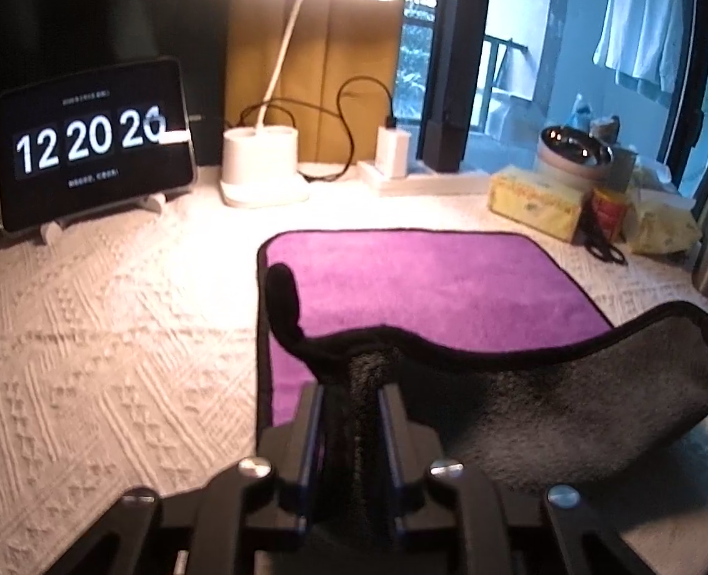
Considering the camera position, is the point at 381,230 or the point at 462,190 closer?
the point at 381,230

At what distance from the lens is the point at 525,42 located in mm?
1889

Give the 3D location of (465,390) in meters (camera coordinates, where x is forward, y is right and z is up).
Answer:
(0.163, 0.051, -0.046)

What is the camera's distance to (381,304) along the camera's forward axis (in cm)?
28.8

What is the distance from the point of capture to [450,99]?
0.604 metres

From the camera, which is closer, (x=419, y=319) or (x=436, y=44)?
(x=419, y=319)

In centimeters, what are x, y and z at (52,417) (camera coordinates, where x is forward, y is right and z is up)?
(16.7, -18.1, -7.6)

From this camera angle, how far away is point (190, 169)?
16.38 inches

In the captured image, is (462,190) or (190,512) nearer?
(190,512)

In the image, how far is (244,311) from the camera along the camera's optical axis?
27.0 cm

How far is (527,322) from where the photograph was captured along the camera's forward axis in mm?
285

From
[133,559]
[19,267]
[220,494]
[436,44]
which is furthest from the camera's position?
[436,44]

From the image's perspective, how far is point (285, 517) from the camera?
6.9cm

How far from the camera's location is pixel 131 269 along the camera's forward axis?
0.297m

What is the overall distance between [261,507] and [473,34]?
71.1 centimetres

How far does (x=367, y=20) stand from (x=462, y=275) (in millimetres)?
345

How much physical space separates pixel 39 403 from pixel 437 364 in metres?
0.236

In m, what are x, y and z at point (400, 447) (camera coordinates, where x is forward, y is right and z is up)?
(0.087, 0.011, -0.039)

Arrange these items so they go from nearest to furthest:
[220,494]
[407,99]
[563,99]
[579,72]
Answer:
[220,494] < [579,72] < [563,99] < [407,99]

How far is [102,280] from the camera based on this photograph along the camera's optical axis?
0.911ft

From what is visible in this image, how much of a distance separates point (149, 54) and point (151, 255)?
27.8cm

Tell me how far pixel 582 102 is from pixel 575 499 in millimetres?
692

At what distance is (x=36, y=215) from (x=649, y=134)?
2331 mm
